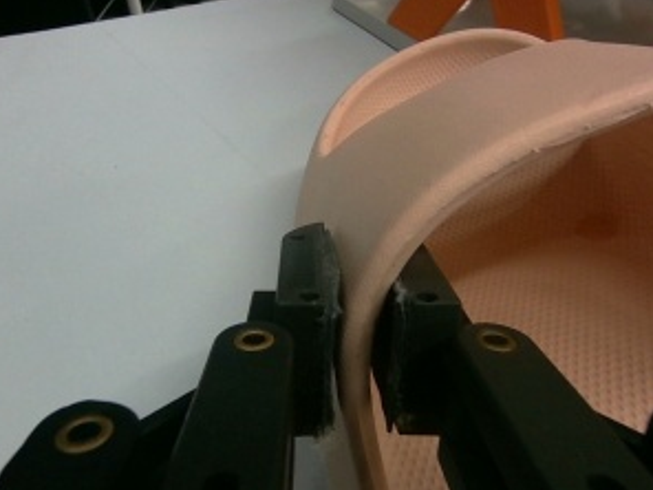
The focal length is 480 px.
Question: How far would I have to move to get from the spot at pixel column 649, row 232 to the spot at pixel column 199, row 299 in a straight line? (in cm) A rough figure will do.
Answer: 16

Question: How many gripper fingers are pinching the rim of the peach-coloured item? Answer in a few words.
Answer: Two fingers

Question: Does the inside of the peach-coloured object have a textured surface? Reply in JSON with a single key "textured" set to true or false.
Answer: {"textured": true}

Question: Measure how far the spot at pixel column 453, row 195 and the spot at pixel column 175, row 120 are from each other. (in cm) A rough figure will do.
Answer: 20

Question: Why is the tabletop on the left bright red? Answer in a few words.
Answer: It isn't red; it's pale grey-white.

